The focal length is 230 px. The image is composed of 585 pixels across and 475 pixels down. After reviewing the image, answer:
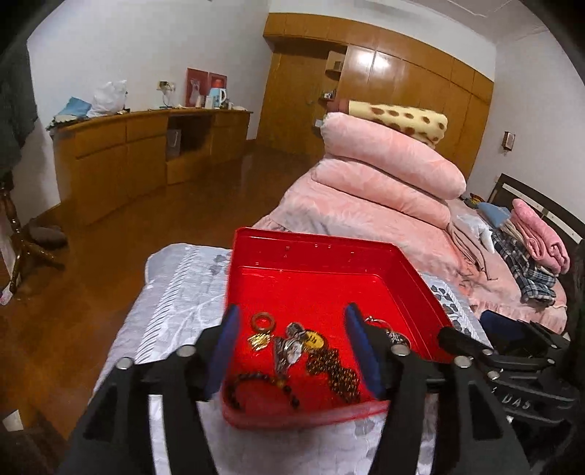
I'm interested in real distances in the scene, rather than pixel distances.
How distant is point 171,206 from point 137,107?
1.019m

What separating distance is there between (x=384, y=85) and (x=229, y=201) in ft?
8.686

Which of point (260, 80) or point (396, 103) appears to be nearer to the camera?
point (396, 103)

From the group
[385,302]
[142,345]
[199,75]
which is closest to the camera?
[142,345]

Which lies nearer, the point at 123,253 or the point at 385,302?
the point at 385,302

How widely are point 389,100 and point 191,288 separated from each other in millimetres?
3315

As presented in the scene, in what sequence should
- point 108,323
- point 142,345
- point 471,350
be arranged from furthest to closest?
point 108,323, point 142,345, point 471,350

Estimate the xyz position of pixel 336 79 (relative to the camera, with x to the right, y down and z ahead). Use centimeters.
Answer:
(65.9, -254.1, 263.4)

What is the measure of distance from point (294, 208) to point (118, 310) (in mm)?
808

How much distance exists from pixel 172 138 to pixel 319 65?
9.154 feet

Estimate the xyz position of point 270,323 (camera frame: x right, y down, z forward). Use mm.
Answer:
(-25, 85, 247)

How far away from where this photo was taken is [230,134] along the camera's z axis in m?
2.122

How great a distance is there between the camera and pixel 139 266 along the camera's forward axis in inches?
34.86

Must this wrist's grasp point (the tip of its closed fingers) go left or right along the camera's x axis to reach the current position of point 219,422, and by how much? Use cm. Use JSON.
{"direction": "left", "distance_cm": 6.4}

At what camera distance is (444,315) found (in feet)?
0.727

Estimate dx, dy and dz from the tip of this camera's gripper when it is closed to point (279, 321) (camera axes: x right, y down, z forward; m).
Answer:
(-0.016, 0.052, 0.129)

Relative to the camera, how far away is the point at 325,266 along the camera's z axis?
343 millimetres

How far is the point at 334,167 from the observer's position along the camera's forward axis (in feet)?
2.759

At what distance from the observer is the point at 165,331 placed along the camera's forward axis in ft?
0.669

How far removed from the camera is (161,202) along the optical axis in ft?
4.485

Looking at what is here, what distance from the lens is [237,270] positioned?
294mm

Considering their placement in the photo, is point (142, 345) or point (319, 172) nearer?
point (142, 345)

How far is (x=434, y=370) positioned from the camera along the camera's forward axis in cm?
6.0

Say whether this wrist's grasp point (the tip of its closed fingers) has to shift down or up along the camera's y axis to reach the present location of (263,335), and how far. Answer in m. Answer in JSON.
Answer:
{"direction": "down", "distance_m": 0.060}

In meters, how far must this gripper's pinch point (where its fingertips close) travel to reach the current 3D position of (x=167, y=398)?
0.091

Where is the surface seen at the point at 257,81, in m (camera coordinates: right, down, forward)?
(-0.554, -2.663, 2.828)

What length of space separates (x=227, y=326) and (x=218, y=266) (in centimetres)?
22.9
